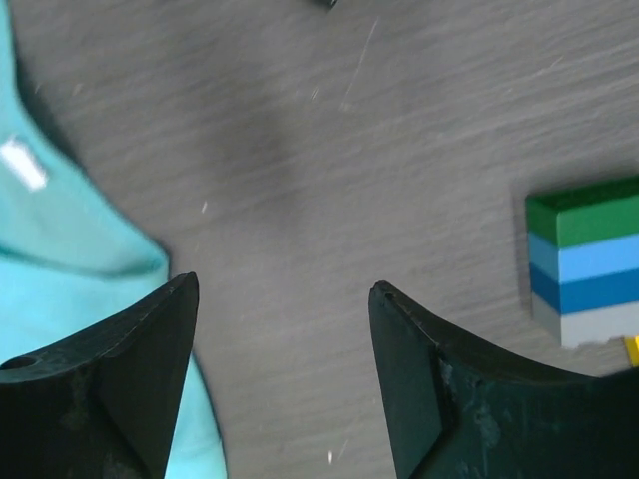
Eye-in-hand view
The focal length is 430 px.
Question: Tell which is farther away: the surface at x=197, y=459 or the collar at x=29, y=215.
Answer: The surface at x=197, y=459, it's more distant.

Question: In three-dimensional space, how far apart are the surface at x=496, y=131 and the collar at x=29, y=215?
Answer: About 26.3 centimetres apart.

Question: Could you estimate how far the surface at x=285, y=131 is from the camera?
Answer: 23.1 centimetres.

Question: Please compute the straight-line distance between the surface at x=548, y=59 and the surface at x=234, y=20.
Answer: Estimated: 16.0 centimetres.

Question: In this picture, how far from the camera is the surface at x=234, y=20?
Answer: Around 21.4 centimetres.

